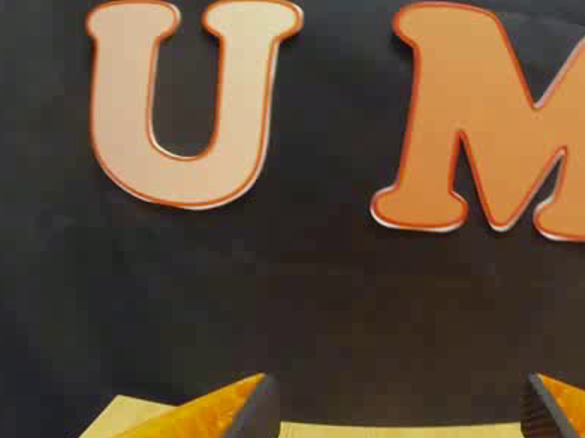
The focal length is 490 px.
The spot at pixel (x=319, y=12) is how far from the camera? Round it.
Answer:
Seen from the camera, the spot at pixel (x=319, y=12) lies at a depth of 55 cm.
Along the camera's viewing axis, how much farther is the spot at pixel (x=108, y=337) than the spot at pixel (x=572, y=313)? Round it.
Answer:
The depth of the spot at pixel (x=108, y=337) minus the depth of the spot at pixel (x=572, y=313) comes out to 18 cm.
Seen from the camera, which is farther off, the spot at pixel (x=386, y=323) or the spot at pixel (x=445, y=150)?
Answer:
Measured from the camera, the farther of the spot at pixel (x=386, y=323) and the spot at pixel (x=445, y=150) is the spot at pixel (x=386, y=323).
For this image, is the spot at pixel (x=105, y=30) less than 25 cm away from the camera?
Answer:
No.
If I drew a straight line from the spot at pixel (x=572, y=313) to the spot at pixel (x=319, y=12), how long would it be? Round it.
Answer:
Measured point to point, the spot at pixel (x=572, y=313) and the spot at pixel (x=319, y=12) are 57 cm apart.
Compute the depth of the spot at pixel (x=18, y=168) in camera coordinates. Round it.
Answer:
From the lens, the spot at pixel (x=18, y=168) is about 65 cm away.
